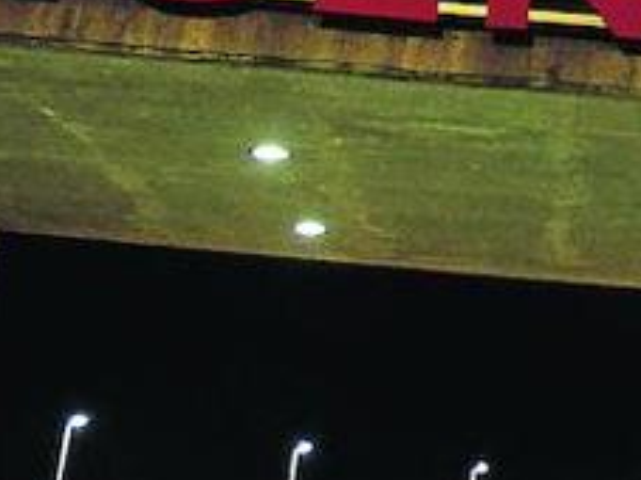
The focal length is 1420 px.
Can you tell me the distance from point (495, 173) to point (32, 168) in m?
5.63

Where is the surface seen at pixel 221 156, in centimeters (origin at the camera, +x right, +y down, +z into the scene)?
(-111, -95, 1617)

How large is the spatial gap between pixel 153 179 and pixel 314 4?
17.4 ft

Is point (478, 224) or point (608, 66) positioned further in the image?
point (478, 224)

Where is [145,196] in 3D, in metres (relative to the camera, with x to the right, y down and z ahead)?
(-2.24, -0.57, 18.54)

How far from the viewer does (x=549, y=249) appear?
1998cm

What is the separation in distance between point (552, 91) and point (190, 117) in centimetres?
393

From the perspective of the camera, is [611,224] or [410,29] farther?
[611,224]

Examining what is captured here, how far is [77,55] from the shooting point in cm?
1308

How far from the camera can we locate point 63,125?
50.8 ft

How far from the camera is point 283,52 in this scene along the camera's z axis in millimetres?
12790

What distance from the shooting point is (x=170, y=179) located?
688 inches

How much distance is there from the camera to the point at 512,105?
1334cm

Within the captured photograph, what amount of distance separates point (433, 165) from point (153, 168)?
136 inches

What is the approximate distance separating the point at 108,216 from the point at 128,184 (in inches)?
84.9

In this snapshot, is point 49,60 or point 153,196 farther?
point 153,196

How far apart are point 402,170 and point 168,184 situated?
3.26 m

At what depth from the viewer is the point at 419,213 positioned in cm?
1822

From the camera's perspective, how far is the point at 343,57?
41.9 ft

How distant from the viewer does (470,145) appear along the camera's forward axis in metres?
14.8

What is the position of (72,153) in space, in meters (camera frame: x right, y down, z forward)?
(-2.86, -1.00, 16.66)
